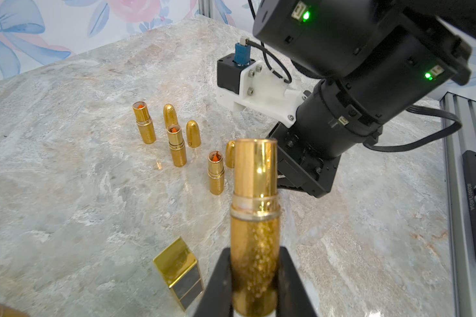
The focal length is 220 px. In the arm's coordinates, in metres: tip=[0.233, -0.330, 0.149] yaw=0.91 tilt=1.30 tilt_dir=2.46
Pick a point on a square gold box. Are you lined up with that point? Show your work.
Square gold box: pixel (176, 261)
Where the gripper would land, going straight down: (255, 254)
Offset right in the picture ≈ -0.050 m
Offset up in the picture ≈ 0.019 m, after correcting for the viewing angle (in raw pixels, the point is below the landing spot)
Picture right, in the arm's axes = (cos(yaw), sin(yaw)) = (cos(0.91), sin(0.91)) = (0.614, 0.790)
Picture up, in the arm's axes = (-sin(yaw), cos(yaw)) = (-0.790, 0.614)
Move = offset right · picture right + offset up · picture up = -0.050 · (0.614, 0.790) + 0.019 · (-0.790, 0.614) = (-0.046, -0.028) m
Goal = tip + move = (0.233, -0.330) + (-0.046, -0.028) = (0.187, -0.358) m
Length of the move = √((-0.046)² + (-0.028)²) = 0.054 m
Lined up (within 0.02 m)? 0.054 ≥ 0.02, so no
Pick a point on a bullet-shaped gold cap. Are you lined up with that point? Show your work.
Bullet-shaped gold cap: pixel (193, 139)
Where the gripper would land, going straight down: (255, 254)
Offset right in the picture ≈ -0.080 m
Offset up in the picture ≈ 0.191 m
Picture right, in the arm's axes = (cos(yaw), sin(yaw)) = (cos(0.91), sin(0.91)) = (0.614, 0.790)
Picture up, in the arm's axes = (-sin(yaw), cos(yaw)) = (-0.790, 0.614)
Move = offset right · picture right + offset up · picture up = -0.080 · (0.614, 0.790) + 0.191 · (-0.790, 0.614) = (-0.200, 0.054) m
Goal = tip + move = (0.233, -0.330) + (-0.200, 0.054) = (0.033, -0.276) m
Length of the move = √((-0.200)² + 0.054²) = 0.207 m
Lined up (within 0.02 m)? 0.207 ≥ 0.02, so no
